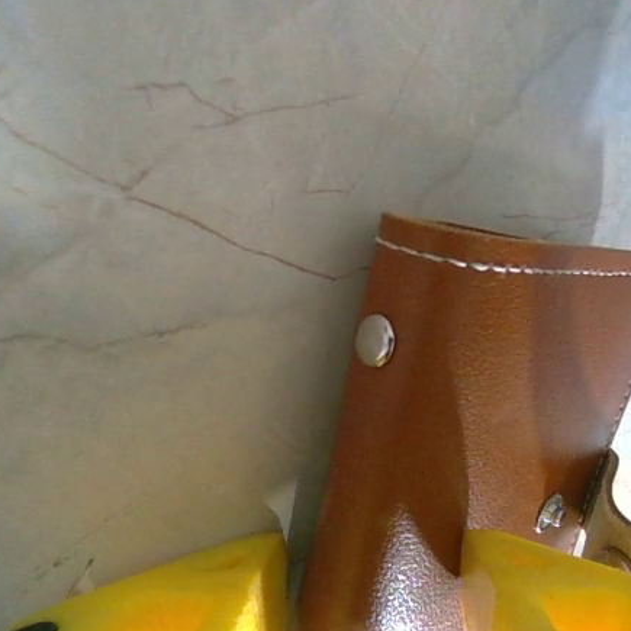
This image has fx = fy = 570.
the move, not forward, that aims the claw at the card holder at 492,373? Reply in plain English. You'd go 0.017 m right and 0.032 m up.
